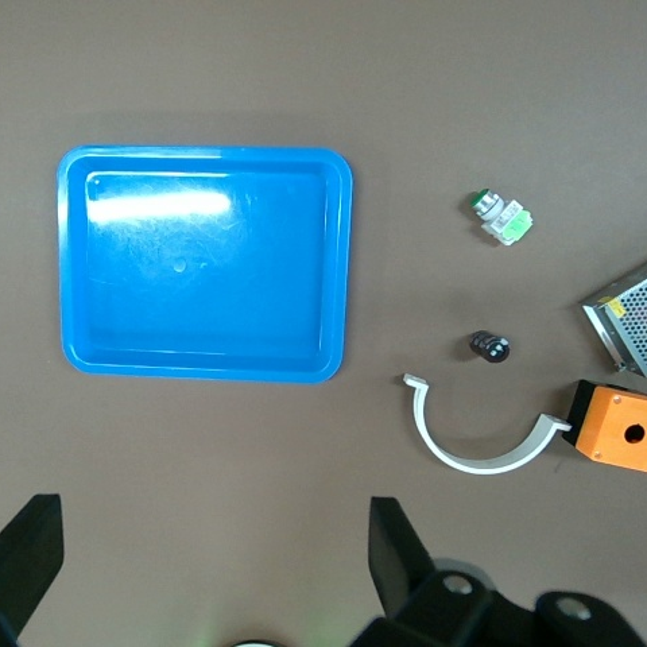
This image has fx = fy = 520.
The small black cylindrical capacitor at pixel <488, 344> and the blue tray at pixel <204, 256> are 338mm apart.
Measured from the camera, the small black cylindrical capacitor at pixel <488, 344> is 576mm away.
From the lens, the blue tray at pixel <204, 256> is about 624mm away.
